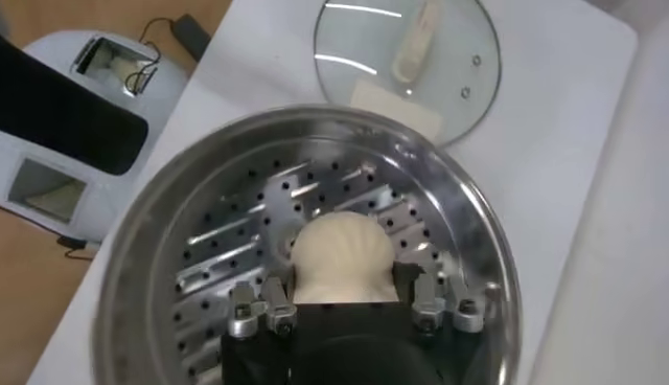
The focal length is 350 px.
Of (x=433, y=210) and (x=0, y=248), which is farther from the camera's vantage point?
(x=0, y=248)

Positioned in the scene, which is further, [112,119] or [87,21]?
[87,21]

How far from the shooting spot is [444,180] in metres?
0.284

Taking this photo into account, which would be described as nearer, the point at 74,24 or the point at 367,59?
the point at 367,59

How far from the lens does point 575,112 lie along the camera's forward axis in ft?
1.730

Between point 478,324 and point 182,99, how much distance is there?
0.438m

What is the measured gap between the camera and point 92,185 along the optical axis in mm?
910

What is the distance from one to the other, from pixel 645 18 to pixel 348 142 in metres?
0.612

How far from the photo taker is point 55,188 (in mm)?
990

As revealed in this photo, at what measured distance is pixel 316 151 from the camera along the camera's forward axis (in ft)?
1.020

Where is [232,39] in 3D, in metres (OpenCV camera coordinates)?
(-0.141, -0.215, 0.462)

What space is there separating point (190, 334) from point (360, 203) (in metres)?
0.185

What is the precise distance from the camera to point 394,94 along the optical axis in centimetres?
49.9

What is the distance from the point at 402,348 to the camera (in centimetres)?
12.6

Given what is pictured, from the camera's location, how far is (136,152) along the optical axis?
92.7cm

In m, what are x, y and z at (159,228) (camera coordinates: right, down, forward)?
(-0.139, 0.023, 0.269)

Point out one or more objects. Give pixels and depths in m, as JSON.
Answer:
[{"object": "baozi", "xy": [340, 256], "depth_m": 0.231}]

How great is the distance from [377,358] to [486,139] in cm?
46.0
